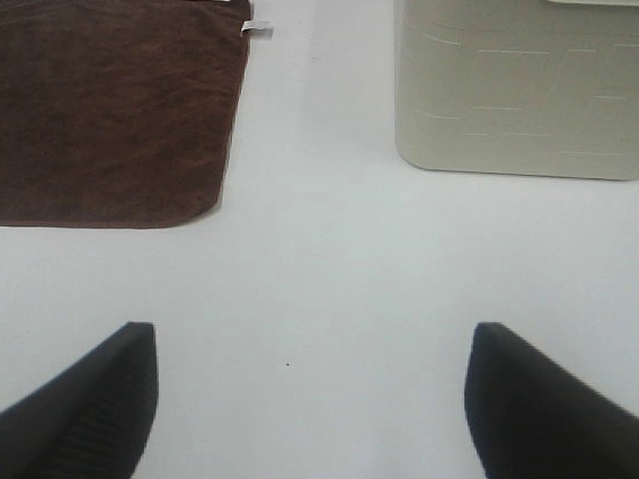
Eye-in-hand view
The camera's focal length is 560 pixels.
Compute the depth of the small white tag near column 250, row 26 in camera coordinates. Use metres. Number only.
0.509
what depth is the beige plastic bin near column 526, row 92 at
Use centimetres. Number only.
35.2
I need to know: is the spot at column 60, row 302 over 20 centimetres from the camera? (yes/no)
Yes
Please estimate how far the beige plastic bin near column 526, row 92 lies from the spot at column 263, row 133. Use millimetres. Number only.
203
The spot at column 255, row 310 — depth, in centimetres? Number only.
37.6
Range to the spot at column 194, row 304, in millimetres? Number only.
378
